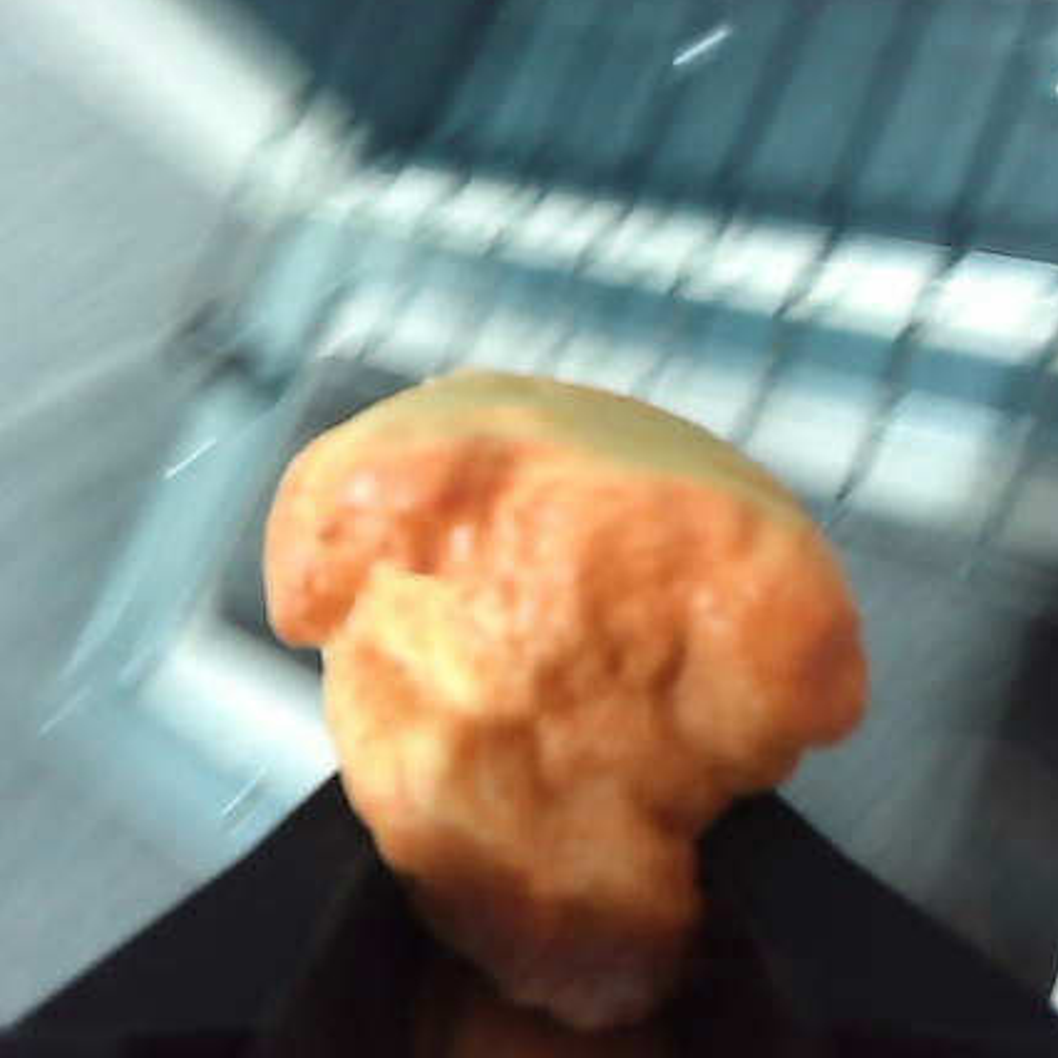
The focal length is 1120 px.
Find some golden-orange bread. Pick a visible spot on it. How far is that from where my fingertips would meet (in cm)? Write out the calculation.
Where the fingertips would meet: pixel (543, 727), depth ≈ 12.3 cm
Golden-orange bread: pixel (582, 622), depth ≈ 8.2 cm
Forward = object depth - fingertip depth = 8.2 - 12.3 = -4.1 cm
Right of the fingertips ≈ 0.3 cm
Down from the fingertips ≈ -1.8 cm
Distance = sqrt(forward^2 + right^2 + down^2) = sqrt((-4.1)^2 + 0.3^2 + (-1.8)^2) = 4.5 cm
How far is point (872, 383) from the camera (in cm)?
25.9
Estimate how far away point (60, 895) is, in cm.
35.9
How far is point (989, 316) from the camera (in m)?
0.244
